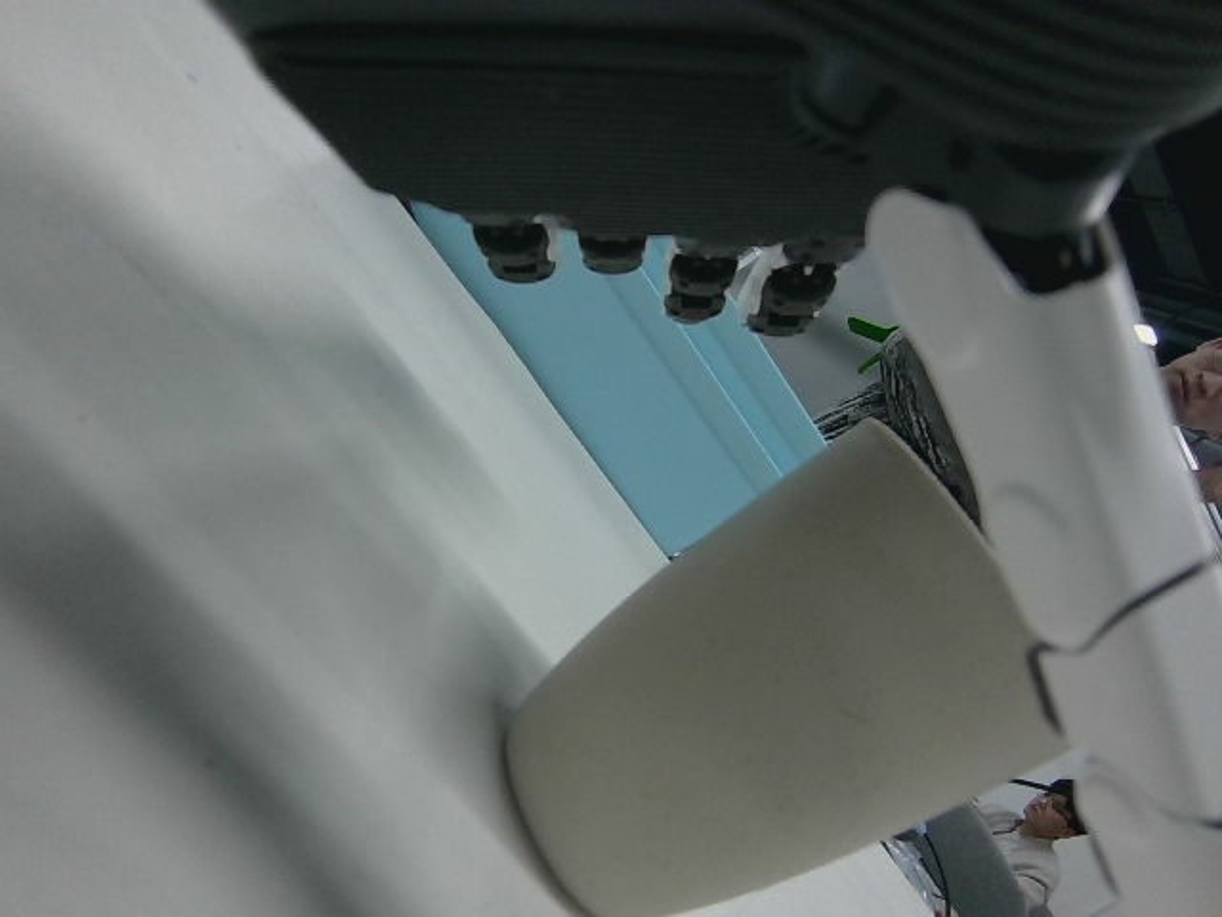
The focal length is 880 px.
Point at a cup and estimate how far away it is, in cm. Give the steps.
Location: (783, 713)
Edges: (689, 549), (839, 857)
Size in the image = √((839 - 689)² + (857 - 549)²) = 343 px
Physical size ≈ 6.6 cm
Depth = focal length × physical size / size in the image = 880 × 6.6 / 343 = 16.9 cm
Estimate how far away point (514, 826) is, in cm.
18.1
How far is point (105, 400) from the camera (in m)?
0.145
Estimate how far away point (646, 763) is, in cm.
16.9
